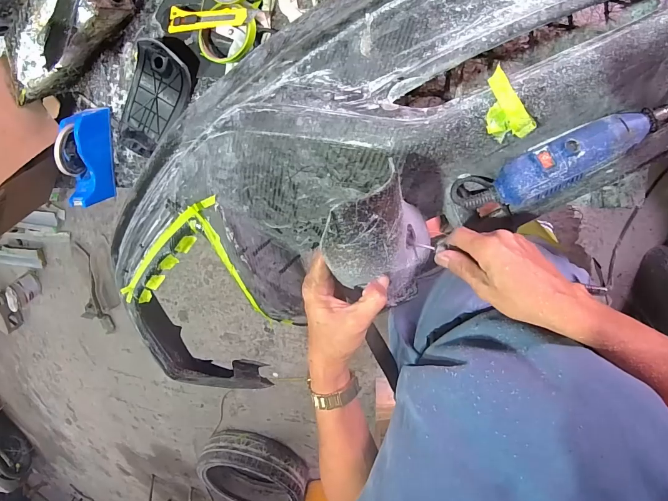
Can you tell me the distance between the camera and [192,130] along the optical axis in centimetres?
43.7

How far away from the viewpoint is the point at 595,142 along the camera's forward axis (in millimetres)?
299

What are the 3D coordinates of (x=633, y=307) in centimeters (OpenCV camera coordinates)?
(135.5, 29.6, 135.5)

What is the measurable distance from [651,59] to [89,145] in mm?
785

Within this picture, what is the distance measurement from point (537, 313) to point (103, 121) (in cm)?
68.8

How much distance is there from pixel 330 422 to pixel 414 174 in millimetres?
263

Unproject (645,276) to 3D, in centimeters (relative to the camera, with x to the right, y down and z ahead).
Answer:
(130.8, 14.3, 123.7)

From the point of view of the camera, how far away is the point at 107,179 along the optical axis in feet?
1.968

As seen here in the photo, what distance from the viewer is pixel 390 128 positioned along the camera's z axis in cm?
32.2

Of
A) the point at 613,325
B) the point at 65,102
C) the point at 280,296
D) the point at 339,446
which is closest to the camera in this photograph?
the point at 613,325

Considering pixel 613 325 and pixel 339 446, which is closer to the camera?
pixel 613 325

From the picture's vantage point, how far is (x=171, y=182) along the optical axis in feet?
1.449

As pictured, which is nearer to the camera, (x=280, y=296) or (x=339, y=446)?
(x=339, y=446)

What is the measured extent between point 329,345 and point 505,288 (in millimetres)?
165

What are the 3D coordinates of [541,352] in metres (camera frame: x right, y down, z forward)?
(0.181, 0.094, 0.298)

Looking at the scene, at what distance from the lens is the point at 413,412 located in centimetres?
33.7

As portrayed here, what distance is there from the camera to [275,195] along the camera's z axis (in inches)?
16.58

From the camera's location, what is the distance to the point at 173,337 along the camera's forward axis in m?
0.781

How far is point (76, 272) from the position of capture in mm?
1775

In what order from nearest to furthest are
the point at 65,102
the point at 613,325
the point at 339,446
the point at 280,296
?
the point at 613,325 < the point at 339,446 < the point at 280,296 < the point at 65,102

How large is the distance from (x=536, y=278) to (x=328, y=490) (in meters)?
0.322

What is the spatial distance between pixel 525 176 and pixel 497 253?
8.5 cm
